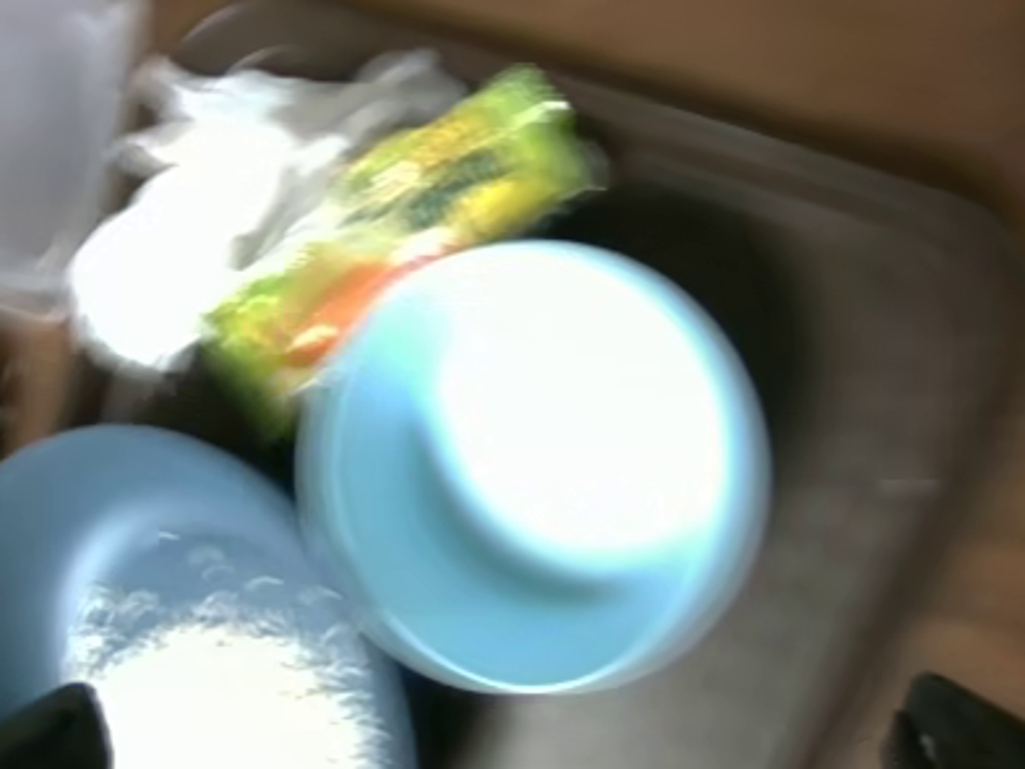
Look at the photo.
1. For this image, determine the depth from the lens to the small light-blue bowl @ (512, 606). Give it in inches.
10.4
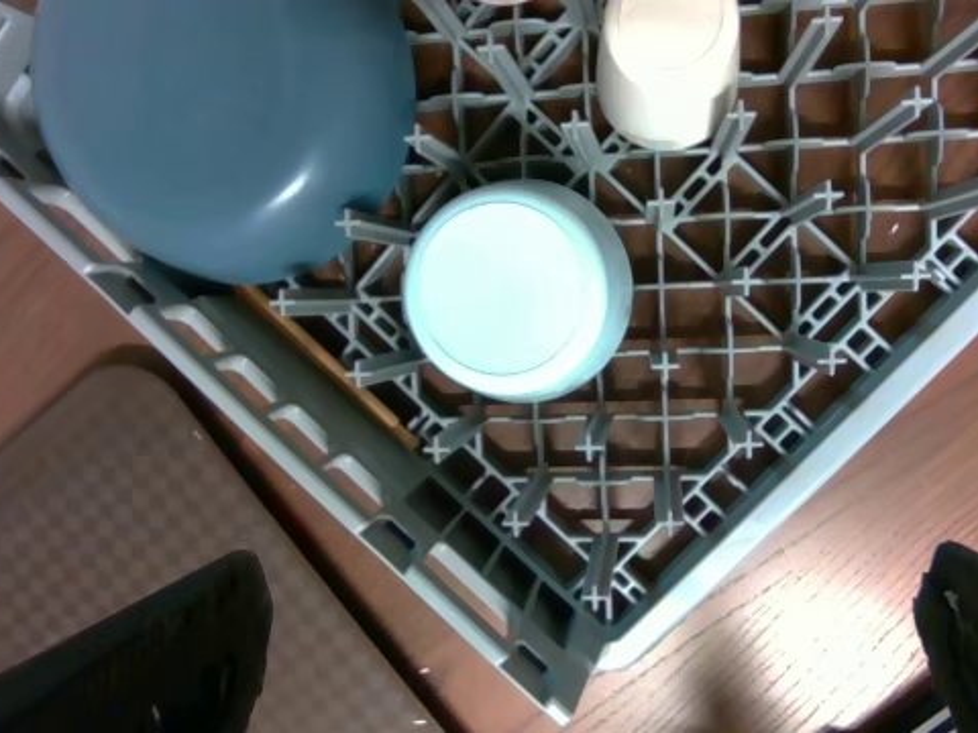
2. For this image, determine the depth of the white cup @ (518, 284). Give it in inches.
12.2
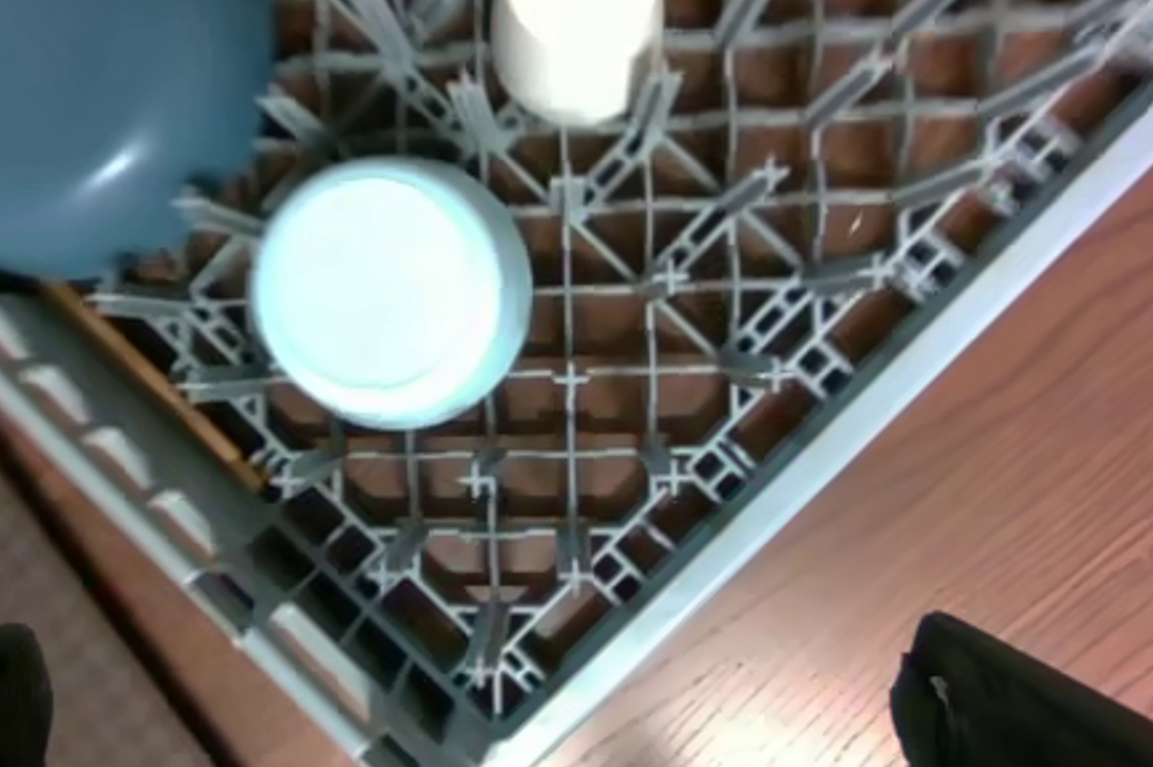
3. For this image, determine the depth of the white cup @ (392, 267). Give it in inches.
13.1
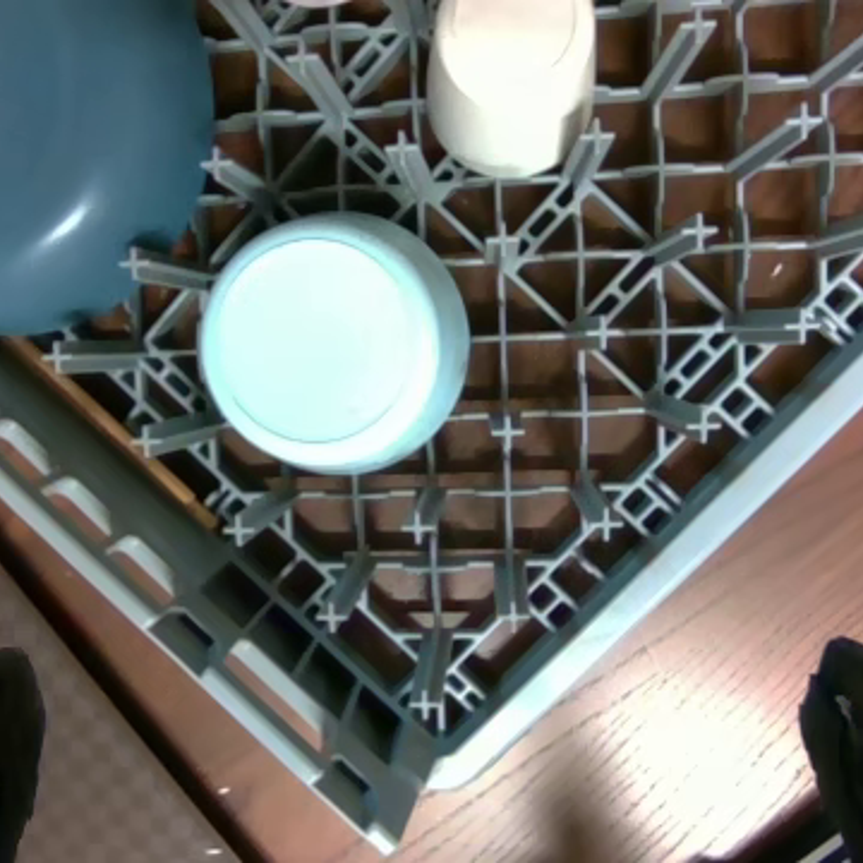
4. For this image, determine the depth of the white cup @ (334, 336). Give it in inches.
12.2
